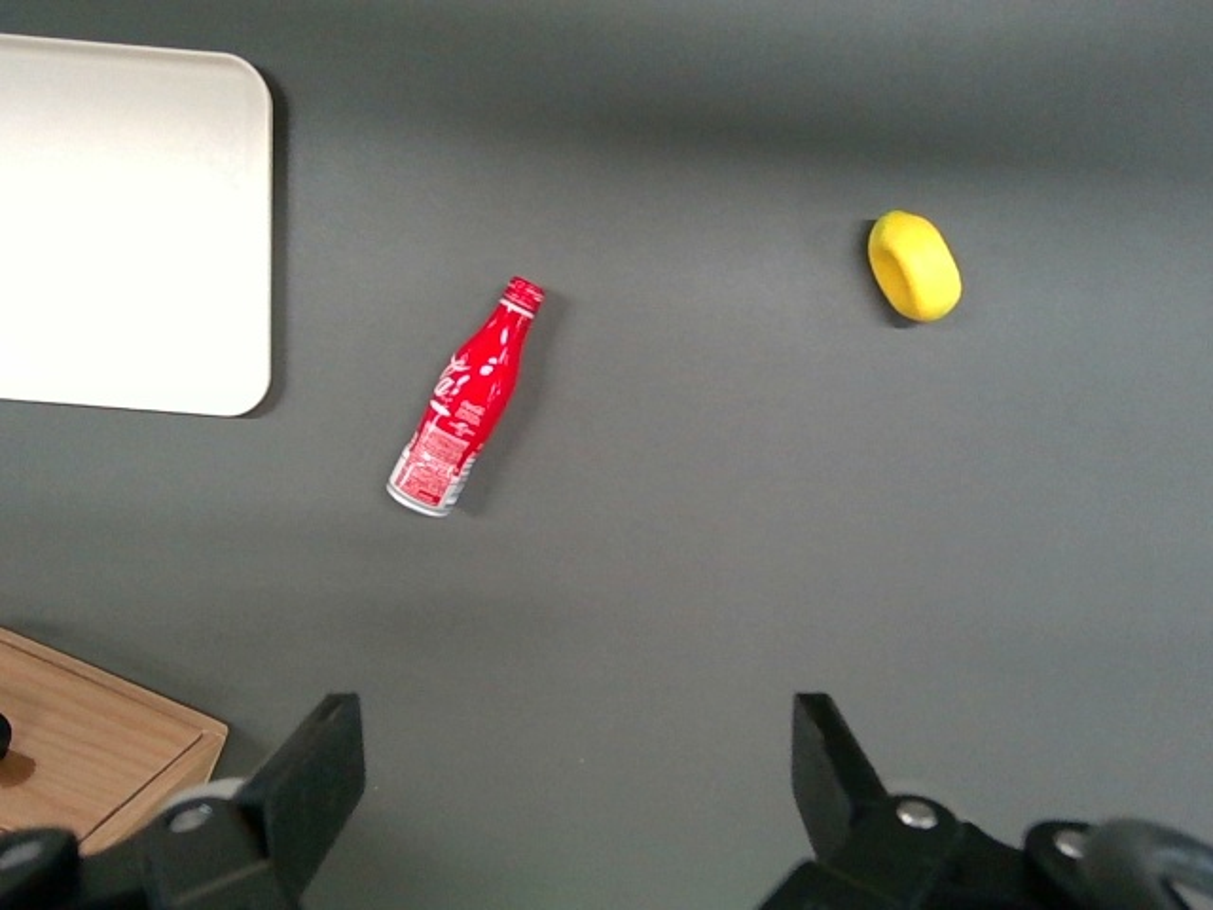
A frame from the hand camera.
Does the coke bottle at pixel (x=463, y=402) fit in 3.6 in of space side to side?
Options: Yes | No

Yes

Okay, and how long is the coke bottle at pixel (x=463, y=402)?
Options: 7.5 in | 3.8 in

7.5 in

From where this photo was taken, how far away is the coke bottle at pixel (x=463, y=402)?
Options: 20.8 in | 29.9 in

20.8 in

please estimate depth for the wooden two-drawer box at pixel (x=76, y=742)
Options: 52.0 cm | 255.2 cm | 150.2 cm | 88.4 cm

52.0 cm

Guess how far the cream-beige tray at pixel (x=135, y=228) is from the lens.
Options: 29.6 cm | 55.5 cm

55.5 cm

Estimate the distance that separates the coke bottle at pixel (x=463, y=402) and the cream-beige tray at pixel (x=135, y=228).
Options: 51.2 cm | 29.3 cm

29.3 cm

